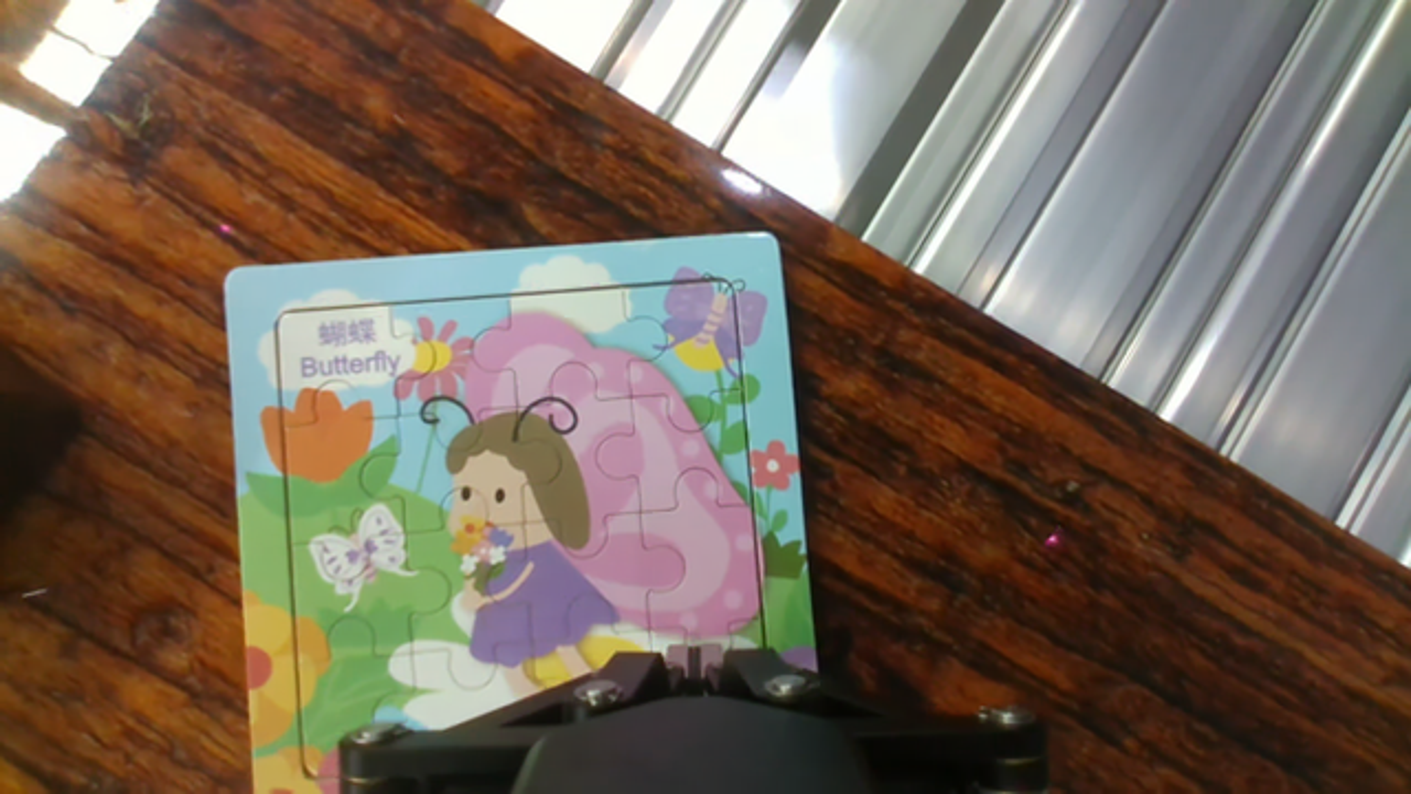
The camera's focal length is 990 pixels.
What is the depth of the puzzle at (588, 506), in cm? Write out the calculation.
Physical size: about 14.8 cm
Opposite edges: (240, 530), (799, 493)
Apparent size = sqrt((799 - 240)^2 + (530 - 493)^2) = 560 px
Depth = focal length * physical size / apparent size = 990 * 14.8 / 560 = 26.2 cm
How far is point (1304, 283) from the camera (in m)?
0.287
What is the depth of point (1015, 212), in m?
0.285
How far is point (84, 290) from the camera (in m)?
0.269
